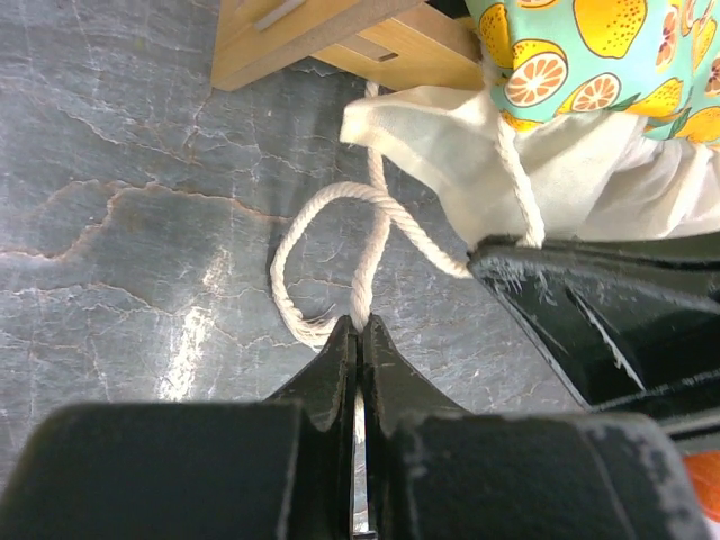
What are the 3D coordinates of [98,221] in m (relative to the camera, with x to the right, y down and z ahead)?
(-0.110, -0.021, 0.179)

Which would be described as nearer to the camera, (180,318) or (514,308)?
(514,308)

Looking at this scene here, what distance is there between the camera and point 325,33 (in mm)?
120

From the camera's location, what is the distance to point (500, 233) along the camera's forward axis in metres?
0.173

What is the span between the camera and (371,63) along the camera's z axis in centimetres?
16.4

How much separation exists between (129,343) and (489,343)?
0.822 ft

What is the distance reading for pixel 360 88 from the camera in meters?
0.238

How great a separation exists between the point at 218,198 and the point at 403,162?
8.7 centimetres

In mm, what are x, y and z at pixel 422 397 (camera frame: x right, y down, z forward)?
(10, 24, 82)

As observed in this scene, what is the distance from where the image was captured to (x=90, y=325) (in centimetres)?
18.4

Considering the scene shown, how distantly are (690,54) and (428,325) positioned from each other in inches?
7.82

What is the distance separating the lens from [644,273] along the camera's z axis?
0.149 m

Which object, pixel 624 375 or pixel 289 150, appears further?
pixel 289 150

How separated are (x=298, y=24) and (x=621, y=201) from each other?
21.3 cm

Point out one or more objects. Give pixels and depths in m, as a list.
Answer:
- grey table [124, 225]: 0.185 m
- bed [326, 38]: 0.124 m
- cushion [585, 45]: 0.134 m

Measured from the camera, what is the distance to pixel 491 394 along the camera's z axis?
355mm

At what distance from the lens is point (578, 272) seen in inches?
5.98

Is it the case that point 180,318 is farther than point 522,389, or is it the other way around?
point 522,389
